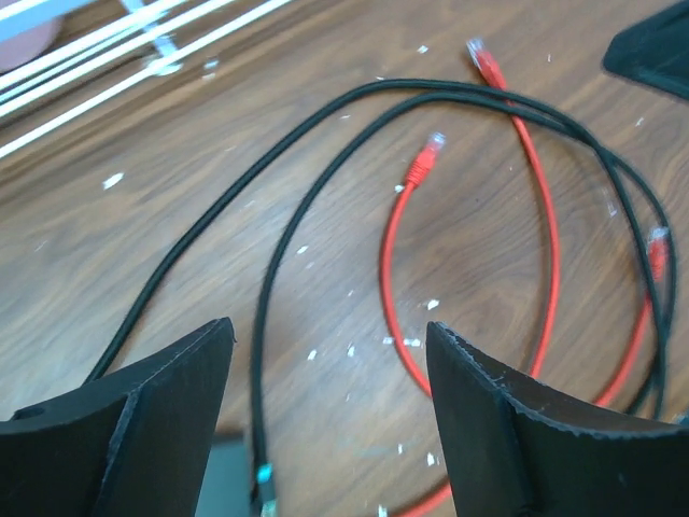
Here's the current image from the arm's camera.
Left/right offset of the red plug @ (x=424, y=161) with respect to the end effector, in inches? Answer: 2.4 in to the right
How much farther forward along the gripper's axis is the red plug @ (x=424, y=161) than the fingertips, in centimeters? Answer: 16.6 cm
